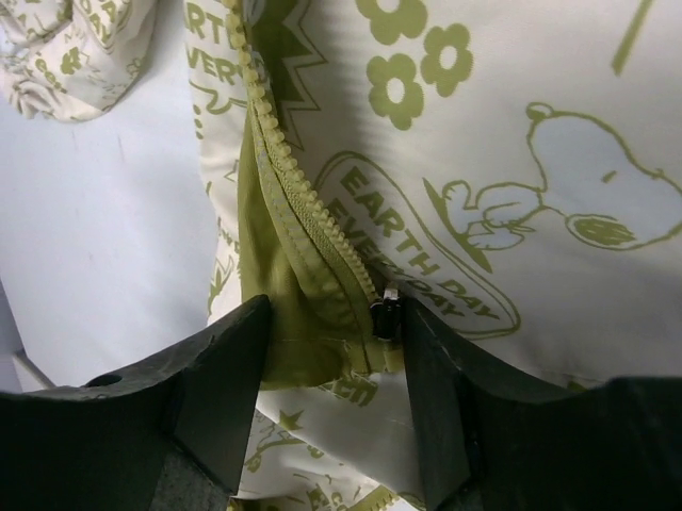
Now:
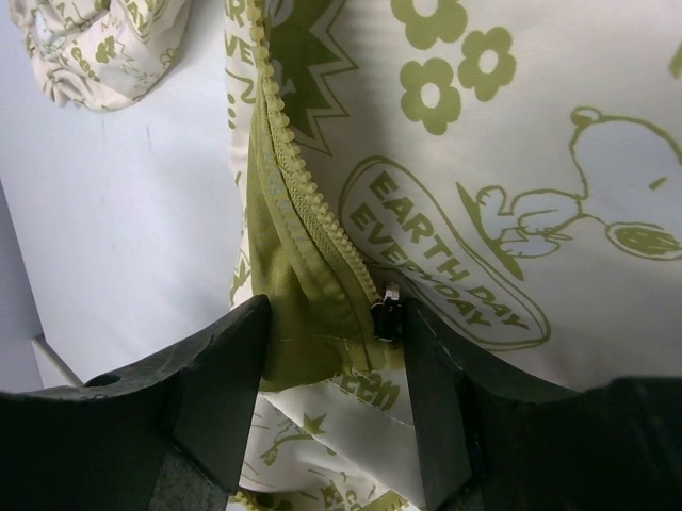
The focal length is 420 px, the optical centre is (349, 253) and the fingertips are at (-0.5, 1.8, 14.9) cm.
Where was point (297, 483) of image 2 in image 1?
[283, 488]
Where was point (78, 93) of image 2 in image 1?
[46, 104]
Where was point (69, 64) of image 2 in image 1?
[35, 76]
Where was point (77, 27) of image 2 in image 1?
[40, 38]
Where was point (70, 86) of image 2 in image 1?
[38, 98]
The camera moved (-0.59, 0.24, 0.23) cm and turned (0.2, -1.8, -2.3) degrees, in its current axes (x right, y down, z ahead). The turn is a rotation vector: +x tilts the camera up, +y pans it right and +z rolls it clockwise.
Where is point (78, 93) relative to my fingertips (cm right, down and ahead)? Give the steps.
In image 1: (46, 104)
Lens distortion: small
Corrected for the turn = (46, 104) rotated by (-0.2, 1.8, 2.3) degrees = (72, 97)
Disparity in x = 72 - 78 = -6 px, too small to triangulate
Depth ≈ 28.0 cm
Right of the camera ≈ -18.4 cm
Down from the camera ≈ -10.8 cm
From the fingertips = (right, down, depth) - fingertips = (-18.4, -10.8, 28.0) - (-0.5, 1.8, 14.9) = (-17.9, -12.6, 13.1) cm
Between the fingers? no
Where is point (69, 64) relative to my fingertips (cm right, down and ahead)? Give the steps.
In image 1: (35, 76)
Lens distortion: small
Corrected for the turn = (35, 76) rotated by (-0.2, 1.8, 2.3) degrees = (63, 70)
Disparity in x = 63 - 69 = -6 px, too small to triangulate
Depth ≈ 25.1 cm
Right of the camera ≈ -17.0 cm
Down from the camera ≈ -11.5 cm
From the fingertips = (right, down, depth) - fingertips = (-17.0, -11.5, 25.1) - (-0.5, 1.8, 14.9) = (-16.5, -13.3, 10.2) cm
Between the fingers? no
